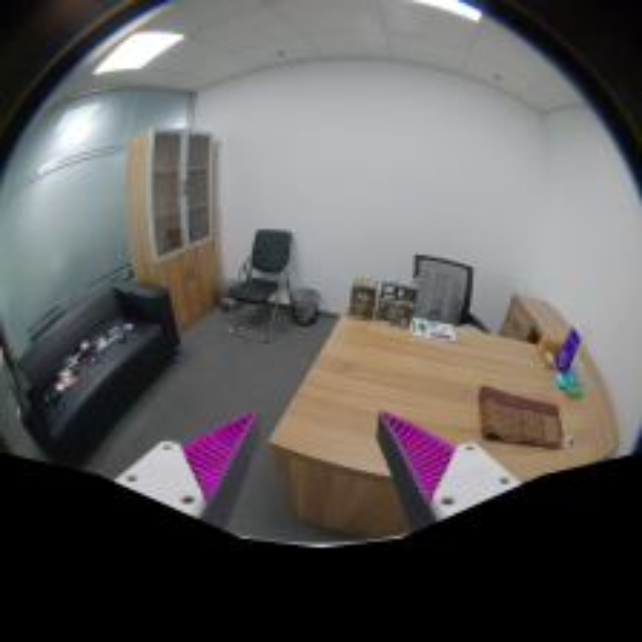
Taking depth into account, point (x=196, y=247) and the wooden cabinet at (x=179, y=230) are 0.3 m apart.
Seen from the camera, of the wooden desk at (x=402, y=388) and the wooden cabinet at (x=179, y=230) the further one is the wooden cabinet.
The camera is separated from the office chair at (x=442, y=288) by 1.3 m.
The image puts point (x=422, y=199) at a depth of 1.7 m.
The distance from the camera to point (x=331, y=331) comes out to 2.3 m.
Point (x=474, y=196) sits 1.5 m from the camera.
Between point (x=250, y=181) and point (x=348, y=382), the object deeper in the scene is point (x=250, y=181).
Of point (x=253, y=405) and point (x=196, y=247), the one nearer the lens is point (x=253, y=405).
